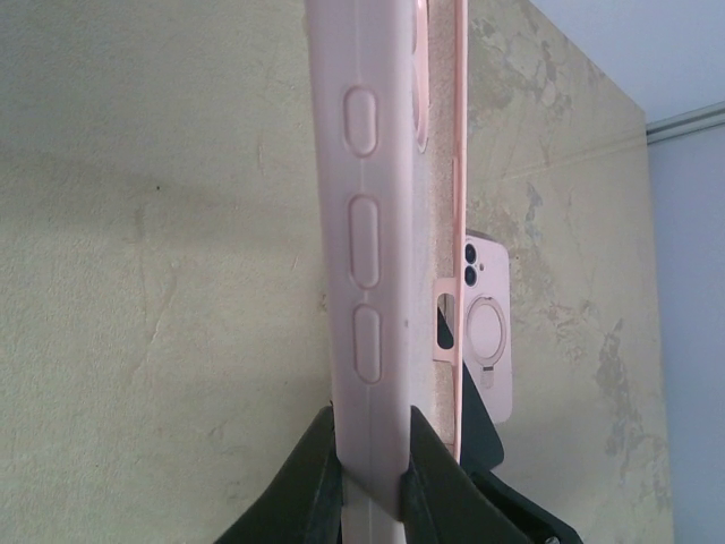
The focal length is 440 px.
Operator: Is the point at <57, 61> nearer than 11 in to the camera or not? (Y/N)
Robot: Y
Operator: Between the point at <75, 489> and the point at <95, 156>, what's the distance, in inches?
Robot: 5.6 in
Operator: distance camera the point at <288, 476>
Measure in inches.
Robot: 2.5 in
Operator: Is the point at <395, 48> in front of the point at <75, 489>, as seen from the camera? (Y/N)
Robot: Y
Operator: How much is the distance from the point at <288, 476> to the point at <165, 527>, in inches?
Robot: 7.2 in
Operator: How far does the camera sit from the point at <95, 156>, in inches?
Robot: 7.7 in
